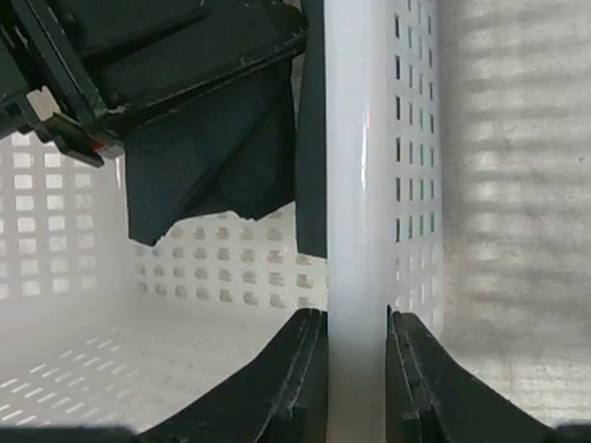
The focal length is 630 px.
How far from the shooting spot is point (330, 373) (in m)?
0.128

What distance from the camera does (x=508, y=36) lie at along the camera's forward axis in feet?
0.672

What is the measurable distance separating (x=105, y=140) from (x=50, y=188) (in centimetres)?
12.7

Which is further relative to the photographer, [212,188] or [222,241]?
[222,241]

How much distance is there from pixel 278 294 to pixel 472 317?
0.297ft

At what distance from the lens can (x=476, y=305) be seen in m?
0.217

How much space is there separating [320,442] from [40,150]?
0.869 ft

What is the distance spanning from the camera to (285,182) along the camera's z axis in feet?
0.782

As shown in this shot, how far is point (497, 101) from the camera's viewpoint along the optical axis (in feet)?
0.684

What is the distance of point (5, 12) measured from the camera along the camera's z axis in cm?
19.8

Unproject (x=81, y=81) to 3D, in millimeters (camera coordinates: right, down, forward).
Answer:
(-64, -42, 198)

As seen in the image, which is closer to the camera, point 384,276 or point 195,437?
point 195,437

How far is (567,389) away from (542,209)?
0.059 metres

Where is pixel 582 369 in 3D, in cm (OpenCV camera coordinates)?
(9.2, 4.8, 19.3)

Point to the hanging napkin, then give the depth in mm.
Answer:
(193, 161), 235 mm

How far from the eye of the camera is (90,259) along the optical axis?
1.125 ft

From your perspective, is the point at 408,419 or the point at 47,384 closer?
the point at 408,419

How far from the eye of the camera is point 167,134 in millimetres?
234
